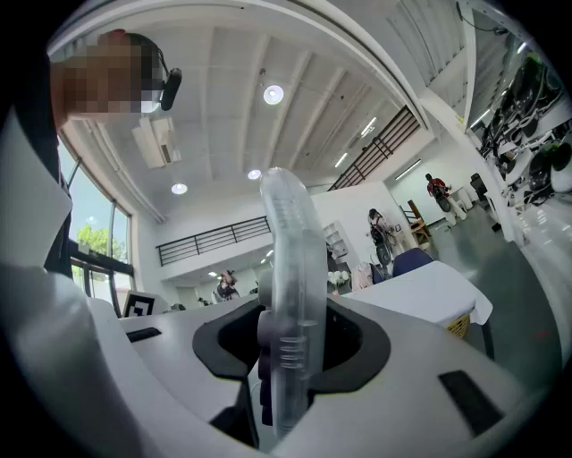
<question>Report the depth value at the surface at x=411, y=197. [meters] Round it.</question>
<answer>3.69 meters</answer>
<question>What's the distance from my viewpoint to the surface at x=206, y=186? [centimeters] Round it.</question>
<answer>538 centimeters</answer>
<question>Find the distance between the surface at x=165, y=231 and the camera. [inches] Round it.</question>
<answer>166 inches</answer>
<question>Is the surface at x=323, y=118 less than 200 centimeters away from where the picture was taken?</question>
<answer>no</answer>
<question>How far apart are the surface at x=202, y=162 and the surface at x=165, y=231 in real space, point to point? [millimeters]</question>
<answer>3062 millimeters</answer>
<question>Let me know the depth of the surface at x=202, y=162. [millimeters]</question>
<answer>4368 millimeters</answer>
